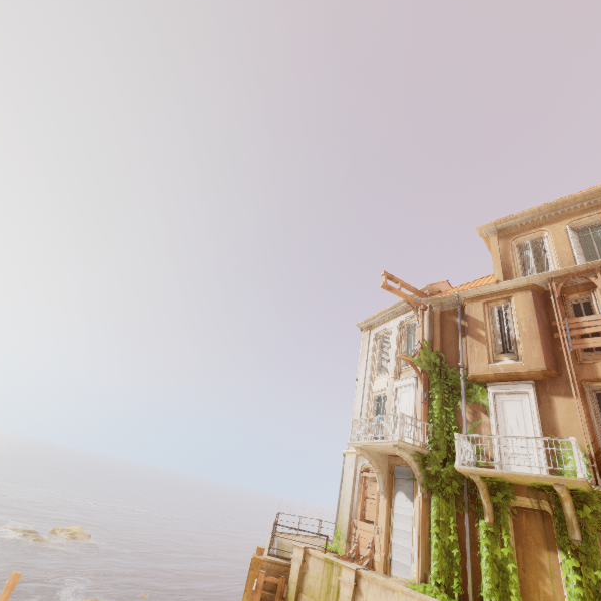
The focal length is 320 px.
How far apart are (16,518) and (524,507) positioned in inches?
2643

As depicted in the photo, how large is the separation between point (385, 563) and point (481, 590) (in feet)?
13.3

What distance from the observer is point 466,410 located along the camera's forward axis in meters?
13.5

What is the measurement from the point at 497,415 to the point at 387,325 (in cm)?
845

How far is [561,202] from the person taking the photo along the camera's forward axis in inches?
590

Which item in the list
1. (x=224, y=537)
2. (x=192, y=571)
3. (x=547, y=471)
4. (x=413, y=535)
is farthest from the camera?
(x=224, y=537)

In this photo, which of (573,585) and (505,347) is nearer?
(573,585)

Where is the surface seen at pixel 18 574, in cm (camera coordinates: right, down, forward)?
(-1151, 1124, 1316)

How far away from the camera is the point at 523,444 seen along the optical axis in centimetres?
1158

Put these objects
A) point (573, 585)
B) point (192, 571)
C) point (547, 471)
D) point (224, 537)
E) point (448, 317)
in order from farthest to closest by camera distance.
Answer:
point (224, 537) > point (192, 571) > point (448, 317) > point (547, 471) > point (573, 585)

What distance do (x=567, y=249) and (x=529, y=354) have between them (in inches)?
214

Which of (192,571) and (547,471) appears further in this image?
(192,571)

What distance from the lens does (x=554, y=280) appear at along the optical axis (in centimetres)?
1376

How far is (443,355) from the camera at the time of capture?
1527 cm

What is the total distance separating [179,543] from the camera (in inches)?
2186

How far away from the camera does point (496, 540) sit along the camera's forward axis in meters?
10.5

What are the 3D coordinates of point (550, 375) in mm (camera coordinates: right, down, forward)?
(9604, 2899, 12036)

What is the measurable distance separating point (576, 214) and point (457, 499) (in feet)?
45.0

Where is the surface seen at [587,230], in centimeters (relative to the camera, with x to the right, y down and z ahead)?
(1314, -314, 1442)

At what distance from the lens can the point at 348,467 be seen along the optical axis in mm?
17370

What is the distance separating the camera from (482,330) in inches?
566

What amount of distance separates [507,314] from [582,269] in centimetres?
325
